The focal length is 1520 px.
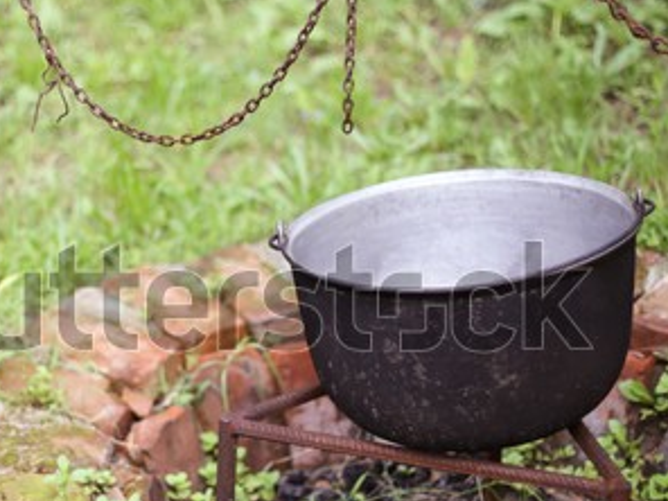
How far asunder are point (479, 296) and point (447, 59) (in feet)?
7.88

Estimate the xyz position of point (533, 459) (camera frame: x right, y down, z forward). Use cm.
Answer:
(49, 51, 375)

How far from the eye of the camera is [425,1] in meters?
5.36

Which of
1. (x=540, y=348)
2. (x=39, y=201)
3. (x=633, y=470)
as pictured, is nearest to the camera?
(x=540, y=348)

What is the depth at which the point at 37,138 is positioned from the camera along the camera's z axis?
474cm

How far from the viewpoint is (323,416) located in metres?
3.88

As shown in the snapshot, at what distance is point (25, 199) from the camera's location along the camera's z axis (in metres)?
4.44

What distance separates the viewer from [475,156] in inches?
180

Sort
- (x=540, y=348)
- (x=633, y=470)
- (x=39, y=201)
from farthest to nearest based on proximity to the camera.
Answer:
(x=39, y=201), (x=633, y=470), (x=540, y=348)

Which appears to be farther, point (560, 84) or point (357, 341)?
point (560, 84)

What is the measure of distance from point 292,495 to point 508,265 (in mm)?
842

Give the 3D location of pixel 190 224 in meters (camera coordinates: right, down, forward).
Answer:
(-0.40, -0.07, 4.26)

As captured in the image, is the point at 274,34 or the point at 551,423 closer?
the point at 551,423

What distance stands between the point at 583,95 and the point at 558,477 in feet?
6.61

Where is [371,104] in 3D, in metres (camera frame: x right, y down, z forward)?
(0.12, -0.46, 4.84)

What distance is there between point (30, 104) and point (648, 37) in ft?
8.25

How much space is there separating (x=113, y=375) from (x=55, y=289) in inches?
16.0

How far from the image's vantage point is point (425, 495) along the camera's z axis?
3.68 meters

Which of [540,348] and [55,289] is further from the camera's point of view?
[55,289]

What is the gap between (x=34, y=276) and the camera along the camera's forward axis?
13.2ft

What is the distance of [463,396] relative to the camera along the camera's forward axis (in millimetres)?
2837

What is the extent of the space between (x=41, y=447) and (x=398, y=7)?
7.95ft

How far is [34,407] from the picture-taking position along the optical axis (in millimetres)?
3590
